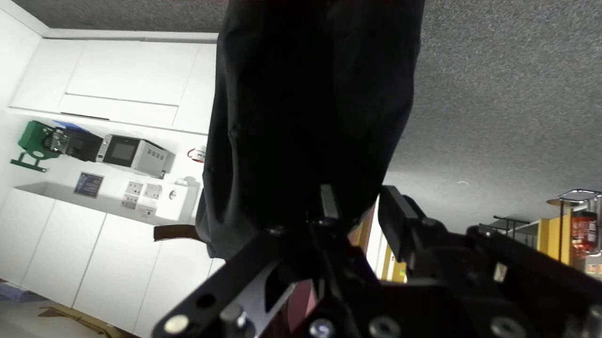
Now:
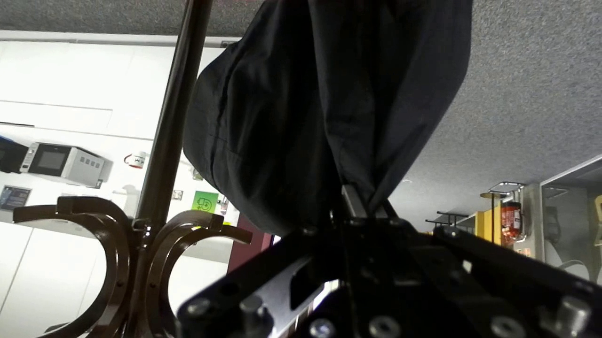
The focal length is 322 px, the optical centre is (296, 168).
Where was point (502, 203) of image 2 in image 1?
[573, 211]
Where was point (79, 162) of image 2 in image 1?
[146, 154]
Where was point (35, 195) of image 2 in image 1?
[106, 183]
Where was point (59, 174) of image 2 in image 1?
[129, 165]
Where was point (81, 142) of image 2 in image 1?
[149, 135]
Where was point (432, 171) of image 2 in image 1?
[493, 174]
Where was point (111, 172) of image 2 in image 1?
[173, 164]
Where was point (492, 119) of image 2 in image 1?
[572, 121]
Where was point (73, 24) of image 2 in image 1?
[144, 24]
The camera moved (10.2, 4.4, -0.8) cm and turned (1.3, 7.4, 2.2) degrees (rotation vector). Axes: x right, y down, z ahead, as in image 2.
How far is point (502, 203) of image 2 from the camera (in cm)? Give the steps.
In image 1: (573, 211)
Lens distortion: small
Corrected for the turn = (573, 211) rotated by (-1.3, -7.4, -2.2) degrees = (510, 205)
Parallax in x = 510 - 502 = 8 px, too small to triangulate
Depth ≈ 484.4 cm
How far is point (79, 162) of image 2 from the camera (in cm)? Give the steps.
In image 1: (146, 154)
Lens distortion: small
Corrected for the turn = (146, 154) rotated by (-1.3, -7.4, -2.2) degrees = (92, 168)
Parallax in x = 92 - 79 = 13 px
Pixels from centre = 92 - 296 = -204 px
Depth = (focal length × move right - pixels from centre × move ahead) / parallax = (322 × 10.2 - (-204) × (-0.8)) / 13 = (3284.4 - 163.2) / 13 = 3121.2 / 13 = 240.1 cm
